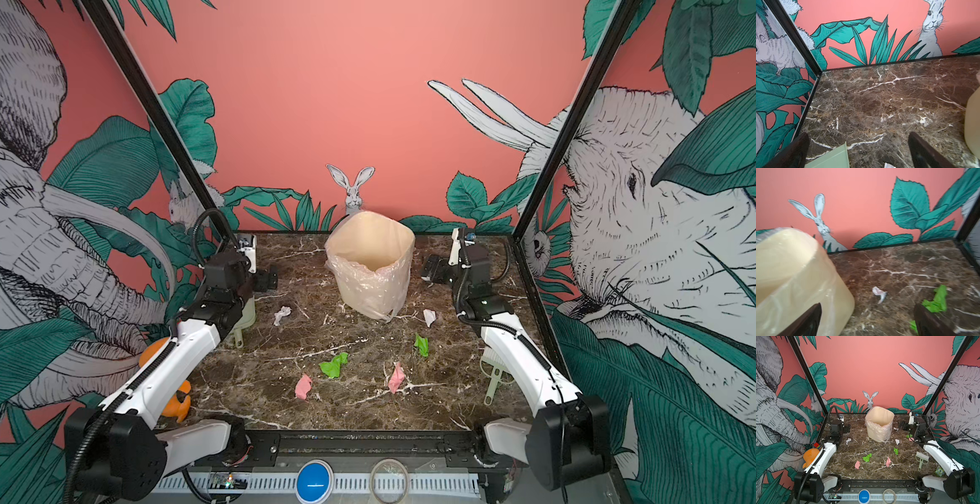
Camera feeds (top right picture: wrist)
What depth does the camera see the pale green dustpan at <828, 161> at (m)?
Looks like 0.278 m.

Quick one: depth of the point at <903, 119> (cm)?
The camera is 32.6 cm from the point at <903, 119>.

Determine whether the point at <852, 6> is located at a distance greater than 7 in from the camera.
Yes

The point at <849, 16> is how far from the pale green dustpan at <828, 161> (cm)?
Straight line: 44.6 cm.

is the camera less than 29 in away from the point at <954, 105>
Yes

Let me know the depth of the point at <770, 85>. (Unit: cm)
Looks like 29.3 cm.

